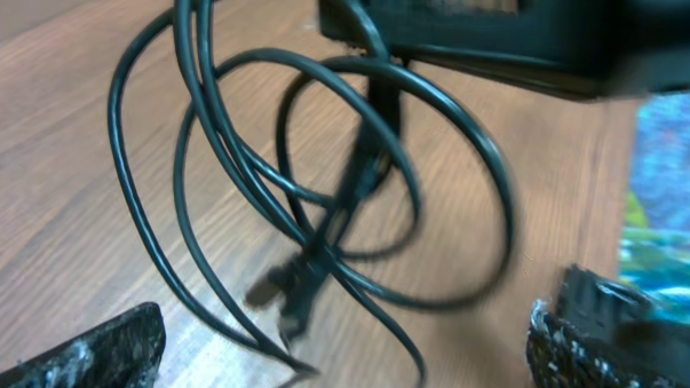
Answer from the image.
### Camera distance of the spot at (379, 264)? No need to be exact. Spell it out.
Thirty-eight centimetres

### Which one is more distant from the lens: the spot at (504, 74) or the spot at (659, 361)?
The spot at (659, 361)

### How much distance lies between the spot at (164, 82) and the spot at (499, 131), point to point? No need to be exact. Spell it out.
Forty-five centimetres

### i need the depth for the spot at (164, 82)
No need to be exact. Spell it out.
Forty-eight centimetres

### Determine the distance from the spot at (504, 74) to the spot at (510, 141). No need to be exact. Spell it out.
Forty-six centimetres

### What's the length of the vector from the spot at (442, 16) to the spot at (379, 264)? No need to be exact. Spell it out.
Thirty-two centimetres

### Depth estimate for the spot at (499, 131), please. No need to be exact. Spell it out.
Fifty-one centimetres

